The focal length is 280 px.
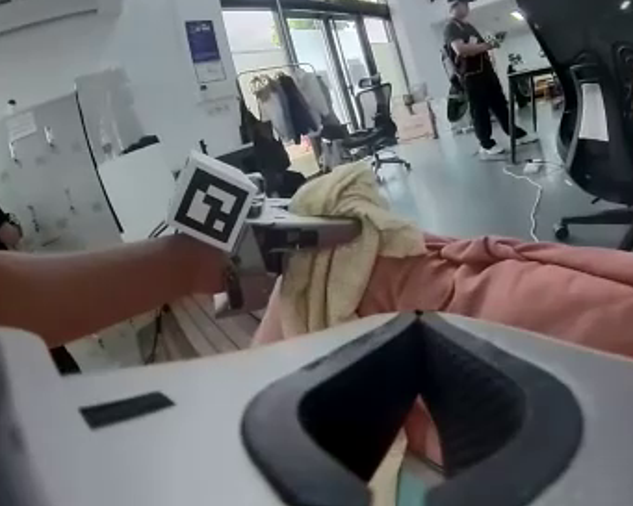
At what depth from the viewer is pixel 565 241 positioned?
85.1 cm

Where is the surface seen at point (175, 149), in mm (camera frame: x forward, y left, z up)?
(2651, 1411, 910)

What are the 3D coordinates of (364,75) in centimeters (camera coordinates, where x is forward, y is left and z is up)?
(417.5, -66.9, 304.0)

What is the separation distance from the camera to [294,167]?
12.752 ft

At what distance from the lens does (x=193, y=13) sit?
2.349m

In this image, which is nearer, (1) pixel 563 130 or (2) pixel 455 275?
(2) pixel 455 275

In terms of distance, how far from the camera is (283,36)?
3248mm

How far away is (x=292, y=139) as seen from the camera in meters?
3.170

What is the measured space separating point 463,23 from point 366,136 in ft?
5.141

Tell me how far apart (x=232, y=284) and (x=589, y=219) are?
1190 millimetres

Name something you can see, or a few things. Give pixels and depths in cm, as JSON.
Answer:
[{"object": "cloth", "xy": [327, 264], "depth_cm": 33.4}]

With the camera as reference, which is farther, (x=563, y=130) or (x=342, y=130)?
(x=342, y=130)

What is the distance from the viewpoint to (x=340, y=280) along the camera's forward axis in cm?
33.5

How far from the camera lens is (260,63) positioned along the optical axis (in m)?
3.234

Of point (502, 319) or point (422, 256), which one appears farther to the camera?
point (422, 256)

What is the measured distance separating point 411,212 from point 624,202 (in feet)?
4.781

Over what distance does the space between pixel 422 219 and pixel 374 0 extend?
16.634ft

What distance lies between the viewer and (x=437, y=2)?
4.084 m
